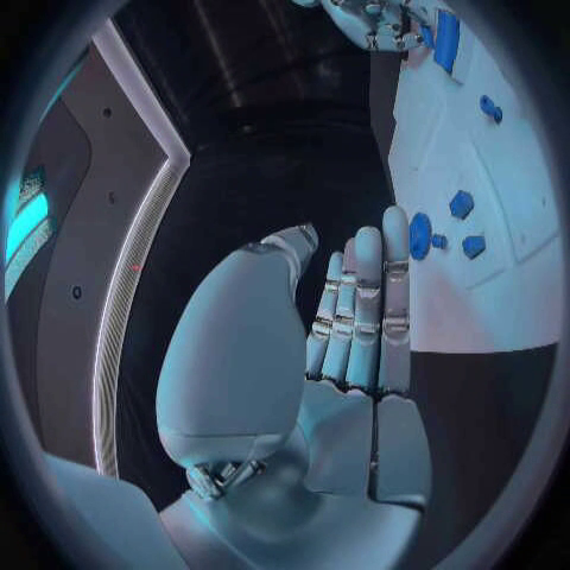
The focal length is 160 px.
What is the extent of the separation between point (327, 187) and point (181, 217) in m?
1.08

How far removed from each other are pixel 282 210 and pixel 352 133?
67.7 cm

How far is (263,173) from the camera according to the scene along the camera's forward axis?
3.029ft

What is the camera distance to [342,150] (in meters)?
0.82

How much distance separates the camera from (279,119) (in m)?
1.01

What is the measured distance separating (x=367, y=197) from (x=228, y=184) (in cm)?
87.8

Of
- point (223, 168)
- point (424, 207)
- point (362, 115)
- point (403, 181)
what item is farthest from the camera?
point (223, 168)

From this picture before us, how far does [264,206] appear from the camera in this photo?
84.7 centimetres

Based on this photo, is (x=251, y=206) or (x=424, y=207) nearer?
(x=424, y=207)

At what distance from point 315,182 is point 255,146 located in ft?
1.96

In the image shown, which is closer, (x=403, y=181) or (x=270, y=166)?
(x=403, y=181)

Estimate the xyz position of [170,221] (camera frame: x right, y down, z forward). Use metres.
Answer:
(-0.971, -0.424, 1.098)

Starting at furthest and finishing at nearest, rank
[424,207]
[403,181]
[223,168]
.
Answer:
[223,168] > [403,181] > [424,207]

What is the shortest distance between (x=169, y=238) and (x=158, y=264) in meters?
0.18

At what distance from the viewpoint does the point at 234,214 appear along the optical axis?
2.924 ft

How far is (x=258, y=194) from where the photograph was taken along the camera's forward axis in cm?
88.2

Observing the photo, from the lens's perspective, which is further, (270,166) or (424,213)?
(270,166)

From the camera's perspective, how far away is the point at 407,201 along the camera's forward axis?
0.25 m

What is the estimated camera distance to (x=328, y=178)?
0.79 m

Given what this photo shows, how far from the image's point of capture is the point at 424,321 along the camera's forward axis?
0.635 ft

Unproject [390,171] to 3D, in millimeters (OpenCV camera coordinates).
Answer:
(279, -246, 342)

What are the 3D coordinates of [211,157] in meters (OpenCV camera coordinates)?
(-0.673, -0.918, 1.185)

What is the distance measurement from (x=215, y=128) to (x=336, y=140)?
3.540ft
